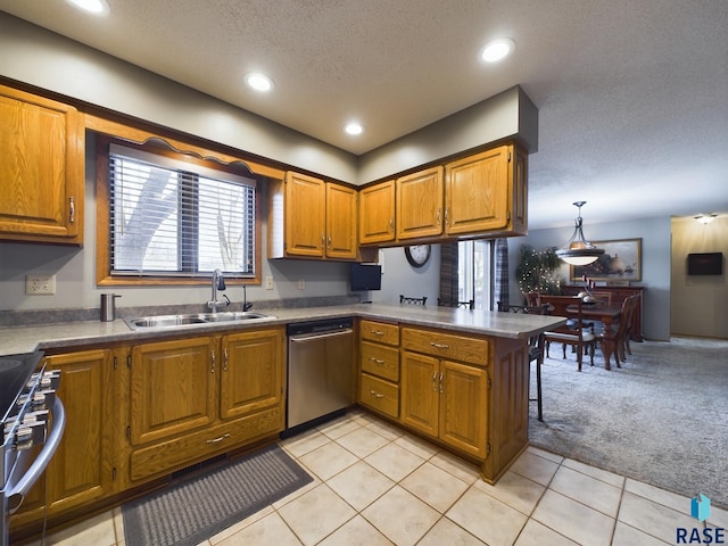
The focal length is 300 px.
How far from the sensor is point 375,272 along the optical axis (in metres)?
3.45

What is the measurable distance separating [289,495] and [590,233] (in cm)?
777

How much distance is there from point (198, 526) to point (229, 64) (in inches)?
101

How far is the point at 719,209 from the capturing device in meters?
5.41

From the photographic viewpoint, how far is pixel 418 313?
8.28ft

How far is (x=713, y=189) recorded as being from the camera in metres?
4.19

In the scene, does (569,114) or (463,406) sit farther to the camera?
(569,114)

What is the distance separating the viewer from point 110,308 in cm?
190

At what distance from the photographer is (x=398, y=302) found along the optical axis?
12.9ft

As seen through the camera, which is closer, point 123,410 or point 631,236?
point 123,410

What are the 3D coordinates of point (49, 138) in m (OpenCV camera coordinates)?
(-1.69, -0.73, 1.61)

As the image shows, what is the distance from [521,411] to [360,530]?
133 centimetres

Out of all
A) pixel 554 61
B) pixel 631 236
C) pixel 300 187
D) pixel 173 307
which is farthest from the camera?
pixel 631 236

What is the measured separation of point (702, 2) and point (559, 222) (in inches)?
232

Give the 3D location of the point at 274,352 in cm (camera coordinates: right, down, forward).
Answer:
(-64, 56, 214)

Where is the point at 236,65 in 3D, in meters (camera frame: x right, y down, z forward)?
(-0.81, -1.31, 1.89)

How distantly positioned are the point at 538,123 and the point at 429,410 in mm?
2453

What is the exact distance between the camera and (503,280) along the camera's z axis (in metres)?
6.73

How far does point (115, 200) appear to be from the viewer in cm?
204

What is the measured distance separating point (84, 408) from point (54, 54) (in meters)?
1.90

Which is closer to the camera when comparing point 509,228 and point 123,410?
point 123,410

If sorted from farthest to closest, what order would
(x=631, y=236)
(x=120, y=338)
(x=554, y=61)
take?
(x=631, y=236), (x=554, y=61), (x=120, y=338)

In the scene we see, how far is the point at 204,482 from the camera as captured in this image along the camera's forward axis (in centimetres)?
176
